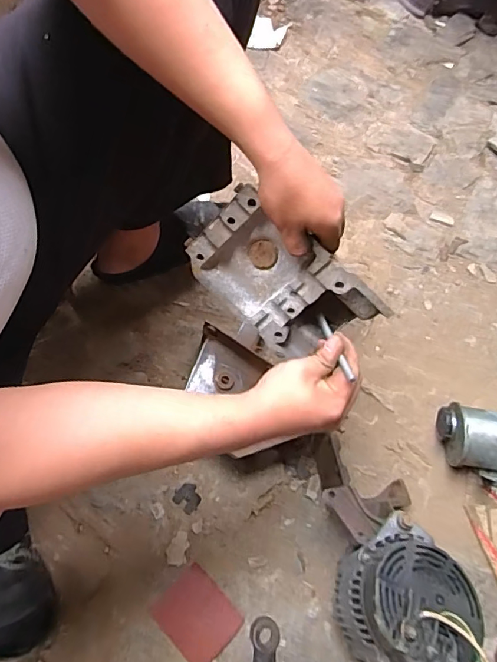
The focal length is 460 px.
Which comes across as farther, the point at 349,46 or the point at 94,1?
the point at 349,46

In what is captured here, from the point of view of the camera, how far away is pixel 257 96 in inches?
14.95

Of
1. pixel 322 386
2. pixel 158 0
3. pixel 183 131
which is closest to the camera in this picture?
pixel 158 0

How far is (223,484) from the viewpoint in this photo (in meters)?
0.725

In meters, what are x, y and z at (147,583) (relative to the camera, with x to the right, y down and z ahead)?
(-0.143, 0.339, 0.669)

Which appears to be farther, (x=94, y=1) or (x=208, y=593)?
(x=208, y=593)

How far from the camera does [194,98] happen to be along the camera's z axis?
1.262ft

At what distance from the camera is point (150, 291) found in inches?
31.23

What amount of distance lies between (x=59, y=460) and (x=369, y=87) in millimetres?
959

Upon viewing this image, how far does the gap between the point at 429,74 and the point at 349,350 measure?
2.718 feet

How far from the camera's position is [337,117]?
933 mm

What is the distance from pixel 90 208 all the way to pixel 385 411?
0.560 meters

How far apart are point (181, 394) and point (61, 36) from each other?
1.196 feet

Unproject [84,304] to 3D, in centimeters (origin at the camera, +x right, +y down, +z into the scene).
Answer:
(-28.4, -5.0, 76.3)

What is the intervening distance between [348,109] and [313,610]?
0.889 m

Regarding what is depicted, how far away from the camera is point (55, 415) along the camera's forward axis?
1.321 feet

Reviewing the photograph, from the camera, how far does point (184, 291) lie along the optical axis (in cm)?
79.8

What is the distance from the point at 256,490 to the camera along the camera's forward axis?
729 millimetres

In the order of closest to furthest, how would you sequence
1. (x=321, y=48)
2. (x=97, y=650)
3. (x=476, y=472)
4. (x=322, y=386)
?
(x=322, y=386) → (x=97, y=650) → (x=476, y=472) → (x=321, y=48)

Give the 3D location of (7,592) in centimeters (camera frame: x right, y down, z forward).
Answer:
(-30.5, 32.1, 59.4)

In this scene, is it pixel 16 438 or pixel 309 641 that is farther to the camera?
pixel 309 641

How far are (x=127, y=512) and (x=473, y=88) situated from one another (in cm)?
108.6

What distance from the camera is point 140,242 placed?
0.658 meters
